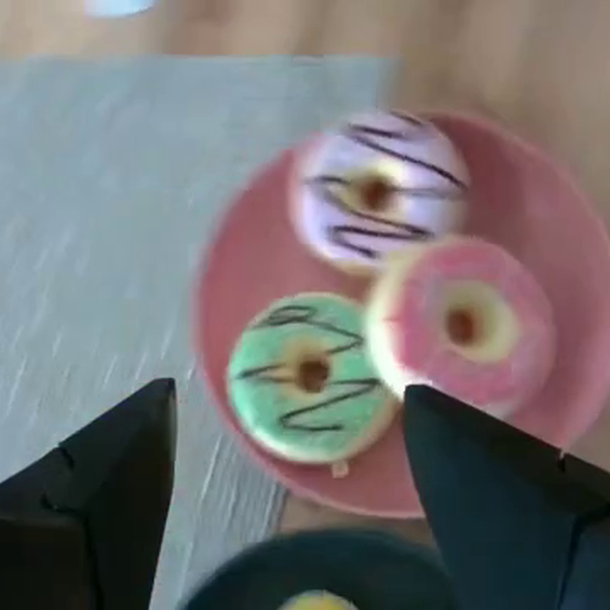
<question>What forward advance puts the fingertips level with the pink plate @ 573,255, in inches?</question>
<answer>Estimated 5.9 inches.</answer>
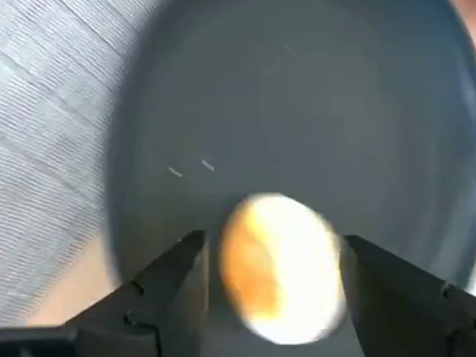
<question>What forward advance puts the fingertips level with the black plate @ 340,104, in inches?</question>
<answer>Estimated 3.4 inches.</answer>
